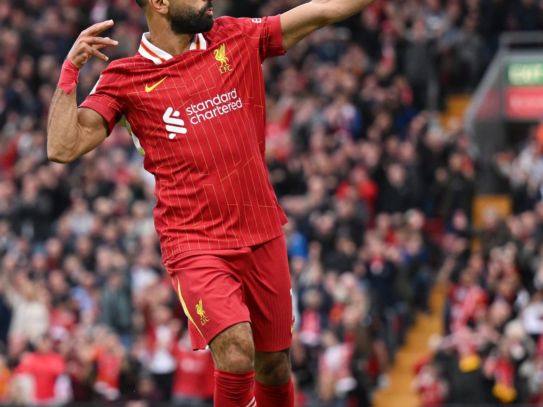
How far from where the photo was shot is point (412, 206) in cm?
3917

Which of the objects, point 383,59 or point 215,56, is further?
point 383,59

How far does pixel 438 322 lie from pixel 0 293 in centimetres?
621

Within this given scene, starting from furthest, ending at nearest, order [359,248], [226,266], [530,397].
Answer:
1. [359,248]
2. [530,397]
3. [226,266]

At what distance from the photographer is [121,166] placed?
43.0 m

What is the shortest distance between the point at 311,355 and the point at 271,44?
21994mm

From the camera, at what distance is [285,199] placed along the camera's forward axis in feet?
131

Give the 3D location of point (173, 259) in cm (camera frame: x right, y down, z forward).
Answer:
(-42, 24, 1207)

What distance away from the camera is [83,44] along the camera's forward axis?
12.0m

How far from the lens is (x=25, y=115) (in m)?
45.9

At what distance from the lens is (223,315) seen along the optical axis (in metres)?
11.6

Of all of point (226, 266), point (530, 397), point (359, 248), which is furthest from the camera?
point (359, 248)

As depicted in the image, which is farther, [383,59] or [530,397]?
[383,59]

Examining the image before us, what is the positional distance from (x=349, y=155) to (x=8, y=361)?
617 cm

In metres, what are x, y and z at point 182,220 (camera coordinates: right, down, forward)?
(-0.38, 0.07, 12.12)

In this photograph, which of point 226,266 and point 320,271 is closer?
point 226,266

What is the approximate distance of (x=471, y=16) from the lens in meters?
44.2

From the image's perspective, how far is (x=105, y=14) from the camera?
4935 centimetres

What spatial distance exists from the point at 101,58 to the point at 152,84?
0.54 meters

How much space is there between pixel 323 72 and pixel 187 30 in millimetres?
32277

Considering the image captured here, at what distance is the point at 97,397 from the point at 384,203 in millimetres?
6058

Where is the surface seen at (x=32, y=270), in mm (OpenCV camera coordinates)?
(-3407, 950, 40164)

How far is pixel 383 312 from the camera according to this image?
35.9 meters
